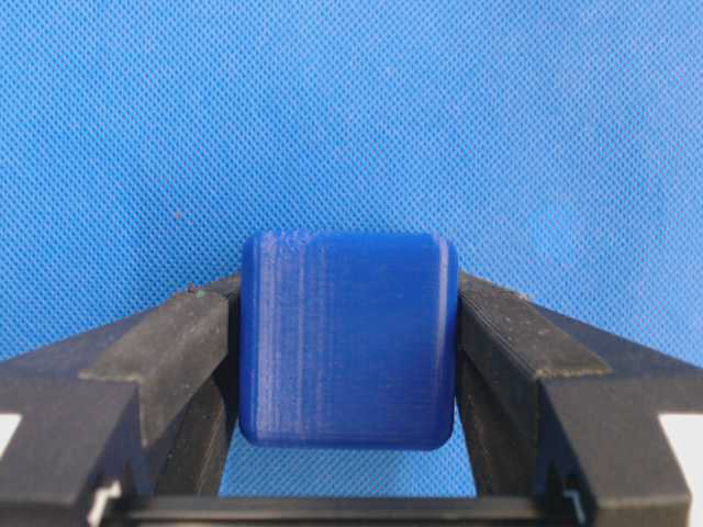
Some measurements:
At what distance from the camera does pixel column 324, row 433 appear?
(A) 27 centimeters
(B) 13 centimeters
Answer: (B)
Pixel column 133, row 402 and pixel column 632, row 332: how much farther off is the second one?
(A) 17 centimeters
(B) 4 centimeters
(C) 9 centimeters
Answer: (C)
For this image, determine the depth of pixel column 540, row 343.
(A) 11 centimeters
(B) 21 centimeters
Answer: (A)
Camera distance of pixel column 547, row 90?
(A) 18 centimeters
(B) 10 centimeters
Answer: (A)
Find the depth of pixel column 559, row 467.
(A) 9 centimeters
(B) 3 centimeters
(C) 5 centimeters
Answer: (A)
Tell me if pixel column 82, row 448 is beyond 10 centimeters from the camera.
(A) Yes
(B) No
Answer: (B)
